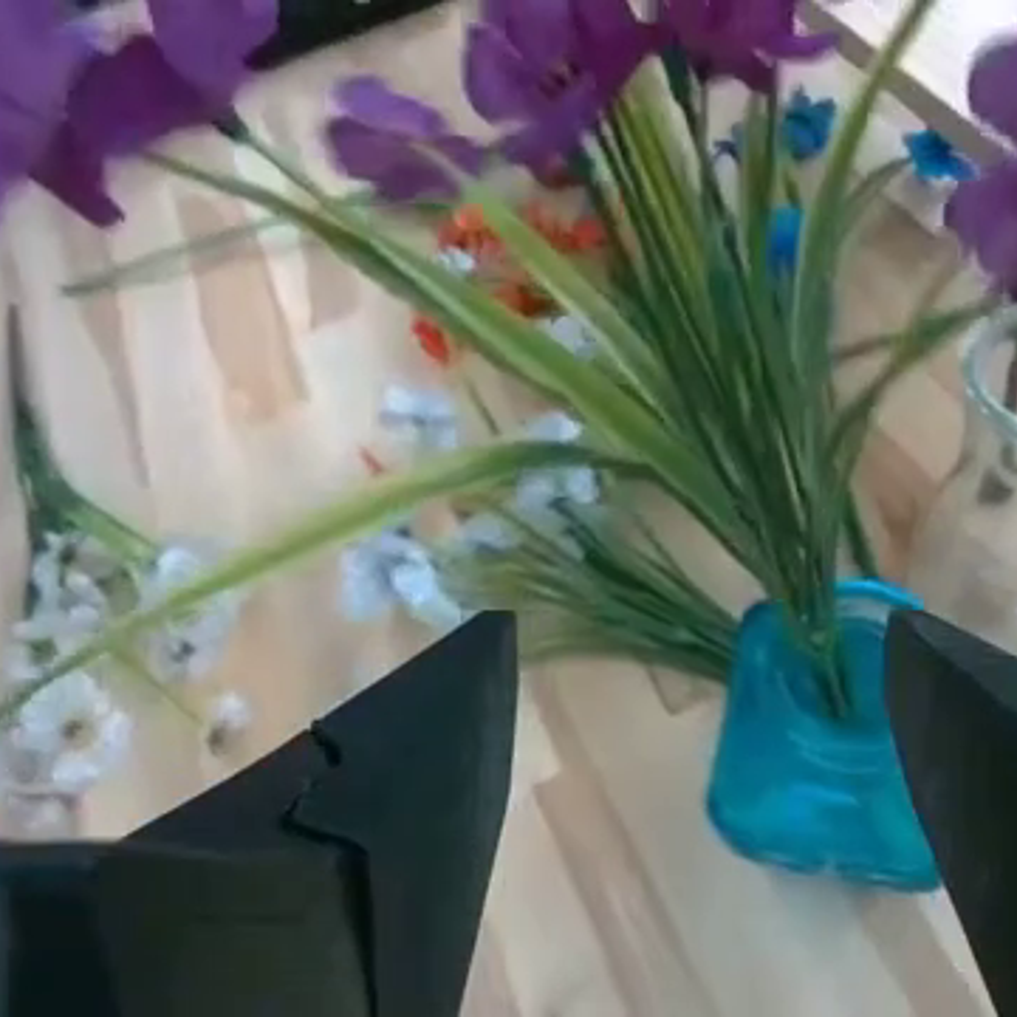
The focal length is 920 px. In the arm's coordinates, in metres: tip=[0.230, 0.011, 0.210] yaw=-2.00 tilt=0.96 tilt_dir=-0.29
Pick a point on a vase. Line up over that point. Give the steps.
Vase: at (806, 803)
Where the gripper would land: (803, 944)
Error right in the picture ≈ 0.006 m
Error up in the picture ≈ 0.020 m
Picture right, in the arm's axes = (cos(yaw), sin(yaw)) = (cos(-2.00), sin(-2.00)) = (-0.416, -0.909)
Picture up, in the arm's axes = (-sin(yaw), cos(yaw)) = (0.909, -0.416)
Move = error right × picture right + error up × picture up = 0.006 × (-0.416, -0.909) + 0.020 × (0.909, -0.416) = (0.016, -0.014) m
Target = tip + move = (0.230, 0.011) + (0.016, -0.014) = (0.246, -0.003) m
Length of the move = √(0.016² + (-0.014)²) = 0.021 m
Lined up before the move (within 0.02 m)? 0.021 ≥ 0.02, so no
